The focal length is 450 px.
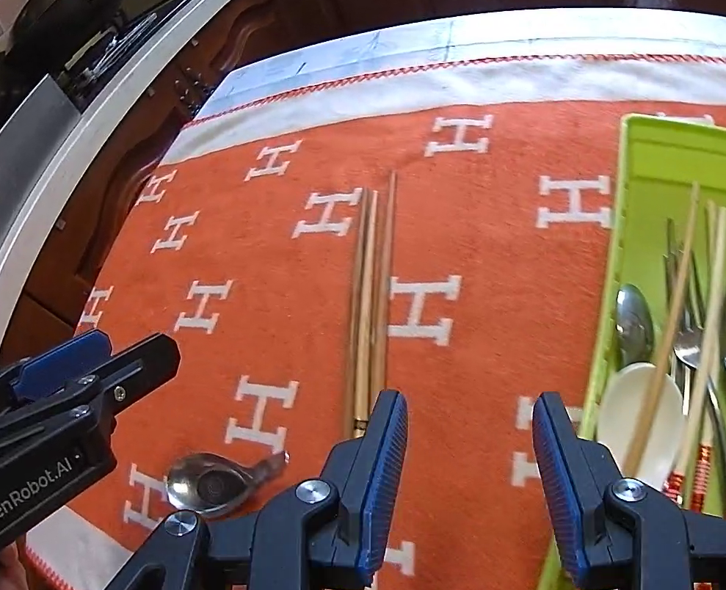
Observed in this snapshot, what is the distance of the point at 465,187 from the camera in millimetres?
293

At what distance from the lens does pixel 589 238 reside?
0.780 ft

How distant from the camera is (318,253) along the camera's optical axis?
1.031 feet

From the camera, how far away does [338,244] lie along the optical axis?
310 mm

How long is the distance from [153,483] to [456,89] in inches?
15.34

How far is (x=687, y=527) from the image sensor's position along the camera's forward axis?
6.0 cm

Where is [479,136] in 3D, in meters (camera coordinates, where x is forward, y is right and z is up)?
(0.314, 0.083, 0.118)

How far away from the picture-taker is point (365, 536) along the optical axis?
7.3 centimetres

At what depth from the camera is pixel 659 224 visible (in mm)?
220

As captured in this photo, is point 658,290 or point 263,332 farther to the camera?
point 263,332

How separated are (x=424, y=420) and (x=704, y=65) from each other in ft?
1.228

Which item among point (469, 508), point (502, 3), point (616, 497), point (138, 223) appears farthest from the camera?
point (502, 3)

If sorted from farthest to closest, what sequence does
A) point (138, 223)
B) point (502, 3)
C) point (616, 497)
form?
point (502, 3), point (138, 223), point (616, 497)

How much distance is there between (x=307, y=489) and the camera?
0.082 metres

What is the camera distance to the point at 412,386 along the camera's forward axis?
237 mm

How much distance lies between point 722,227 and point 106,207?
655 millimetres

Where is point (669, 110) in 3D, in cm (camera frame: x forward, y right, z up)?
(26.3, 22.3, 14.4)

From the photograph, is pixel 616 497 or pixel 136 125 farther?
pixel 136 125

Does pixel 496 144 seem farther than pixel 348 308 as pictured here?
Yes

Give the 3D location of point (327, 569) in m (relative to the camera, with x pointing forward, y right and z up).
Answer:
(0.068, -0.009, -0.047)

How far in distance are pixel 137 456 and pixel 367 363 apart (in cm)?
19.6

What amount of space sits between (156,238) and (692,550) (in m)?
0.462

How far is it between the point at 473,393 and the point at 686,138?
0.641ft
